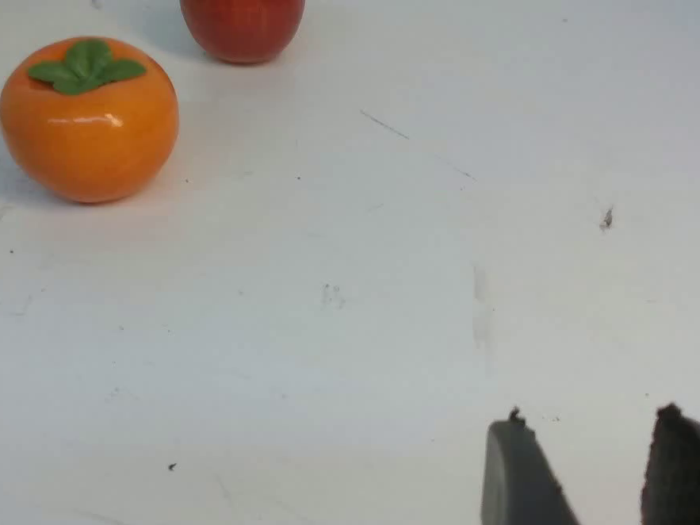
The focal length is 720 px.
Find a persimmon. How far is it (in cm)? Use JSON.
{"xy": [88, 128], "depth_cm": 32.1}
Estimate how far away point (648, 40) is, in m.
0.53
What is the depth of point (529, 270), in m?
0.34
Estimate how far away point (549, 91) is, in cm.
46.3
